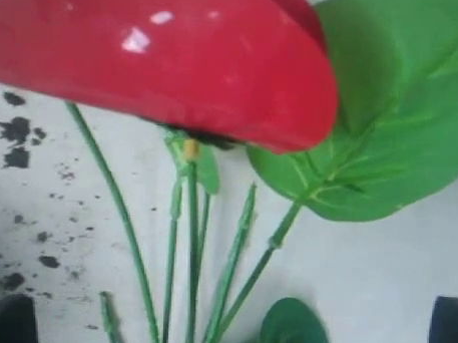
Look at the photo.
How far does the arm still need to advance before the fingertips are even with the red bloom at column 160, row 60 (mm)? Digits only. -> 9
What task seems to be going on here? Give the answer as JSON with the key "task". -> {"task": "approaching or handling what looks like an artificial plant with a gripper"}
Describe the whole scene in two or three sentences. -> A shiny red petal-like shape fills the upper left, with a broad green leaf beside it on the right. Several thin green stems run down toward the bottom, where a darker green rounded shape is partly visible. The background is a whitish surface with dark flecks on the left, and dark gripper tips show at the lower left and right edges.
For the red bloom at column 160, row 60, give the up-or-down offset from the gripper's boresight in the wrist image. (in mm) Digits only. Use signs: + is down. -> -63
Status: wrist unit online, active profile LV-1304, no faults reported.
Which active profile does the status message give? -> The active profile is LV-1304.
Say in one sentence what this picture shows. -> A close-up of what looks like an artificial plant with a glossy red part, green leaves and thin green stems against a pale surface with dark specks.
